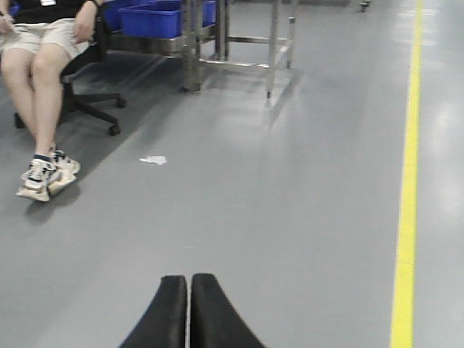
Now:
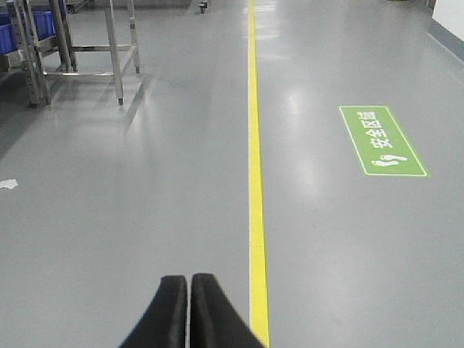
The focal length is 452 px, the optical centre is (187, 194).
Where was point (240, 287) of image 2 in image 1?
[383, 304]
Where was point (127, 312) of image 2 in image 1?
[266, 302]
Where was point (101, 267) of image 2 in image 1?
[242, 255]
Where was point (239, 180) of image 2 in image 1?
[390, 192]
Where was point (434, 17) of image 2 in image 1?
out of view
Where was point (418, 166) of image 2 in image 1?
out of view
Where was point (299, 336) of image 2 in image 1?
out of view
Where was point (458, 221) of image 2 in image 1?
out of view
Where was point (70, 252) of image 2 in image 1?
[214, 236]
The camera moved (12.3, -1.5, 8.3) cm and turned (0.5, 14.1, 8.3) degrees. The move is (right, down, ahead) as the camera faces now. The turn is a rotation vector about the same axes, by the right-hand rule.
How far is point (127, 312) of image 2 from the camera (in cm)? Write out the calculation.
Match in image 1: (266, 302)
Lens distortion: small
With the camera's turn undone = (266, 302) rotated by (-0.5, -14.1, -8.3) degrees = (169, 300)
Shift in x = 169 - 127 = 42 px
Pixels from centre = 169 - 187 = -18 px
Depth = (focal length * move right - pixels from centre * move ahead) / shift = (452 * 12.3 - (-18) * 8.3) / 42 = (5559.6 - (-149.4)) / 42 = 5709 / 42 = 135.9 cm
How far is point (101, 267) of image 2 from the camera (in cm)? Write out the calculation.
Match in image 1: (242, 255)
Lens distortion: small
With the camera's turn undone = (242, 255) rotated by (-0.5, -14.1, -8.3) degrees = (139, 258)
Shift in x = 139 - 101 = 38 px
Pixels from centre = 139 - 187 = -48 px
Depth = (focal length * move right - pixels from centre * move ahead) / shift = (452 * 12.3 - (-48) * 8.3) / 38 = (5559.6 - (-398.4)) / 38 = 5958 / 38 = 156.8 cm
